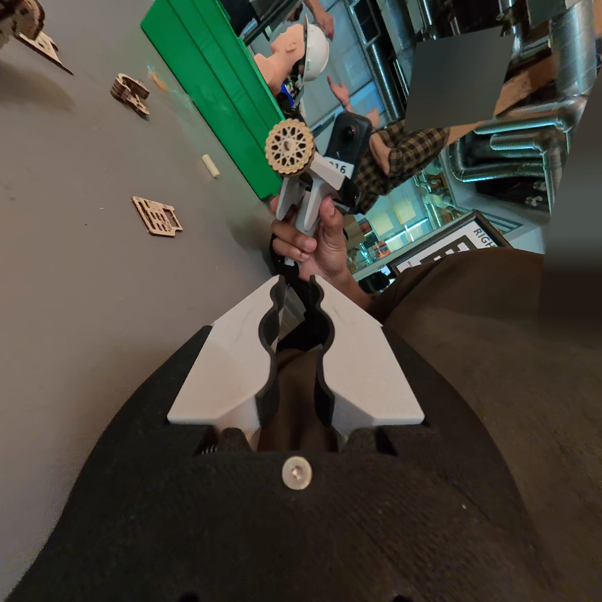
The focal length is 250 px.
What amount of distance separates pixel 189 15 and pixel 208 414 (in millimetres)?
491

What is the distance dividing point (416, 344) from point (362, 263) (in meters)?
4.750

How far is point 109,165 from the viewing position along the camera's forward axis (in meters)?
0.169

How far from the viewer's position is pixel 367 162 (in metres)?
1.585

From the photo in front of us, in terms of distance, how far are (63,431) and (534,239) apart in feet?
11.572

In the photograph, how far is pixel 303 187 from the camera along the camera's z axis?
0.269 m

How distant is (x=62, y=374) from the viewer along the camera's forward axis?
9.5 cm

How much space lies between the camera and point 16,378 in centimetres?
8.4

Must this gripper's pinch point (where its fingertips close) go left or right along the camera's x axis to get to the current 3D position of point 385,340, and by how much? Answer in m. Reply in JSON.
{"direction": "right", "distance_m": 0.030}

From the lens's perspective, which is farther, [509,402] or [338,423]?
[509,402]

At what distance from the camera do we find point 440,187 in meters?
4.514

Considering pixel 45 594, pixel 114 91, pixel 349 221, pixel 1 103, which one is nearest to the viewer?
pixel 45 594

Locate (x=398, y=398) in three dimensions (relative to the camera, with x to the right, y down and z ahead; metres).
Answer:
(0.027, 0.027, 0.069)

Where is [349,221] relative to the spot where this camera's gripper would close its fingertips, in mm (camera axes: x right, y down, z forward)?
(793, -1279, 3956)

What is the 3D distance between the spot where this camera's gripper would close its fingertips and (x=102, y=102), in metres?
0.208

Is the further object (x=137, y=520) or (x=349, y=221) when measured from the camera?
(x=349, y=221)

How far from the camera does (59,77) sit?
0.166 meters

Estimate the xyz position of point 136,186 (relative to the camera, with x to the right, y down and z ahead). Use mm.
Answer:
(-119, -83, 182)

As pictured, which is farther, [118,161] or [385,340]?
[118,161]

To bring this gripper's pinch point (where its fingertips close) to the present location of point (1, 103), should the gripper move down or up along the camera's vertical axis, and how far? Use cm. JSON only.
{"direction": "up", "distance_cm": 8.2}

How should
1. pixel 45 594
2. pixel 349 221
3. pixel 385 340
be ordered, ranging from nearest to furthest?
pixel 45 594, pixel 385 340, pixel 349 221

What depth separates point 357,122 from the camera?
0.286 meters

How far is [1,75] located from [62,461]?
0.191 meters

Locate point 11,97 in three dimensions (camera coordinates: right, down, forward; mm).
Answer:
(-148, -104, 130)

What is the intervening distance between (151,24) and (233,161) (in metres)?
0.180

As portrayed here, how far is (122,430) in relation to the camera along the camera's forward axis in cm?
6.1

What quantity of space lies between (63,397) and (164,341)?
0.052 m
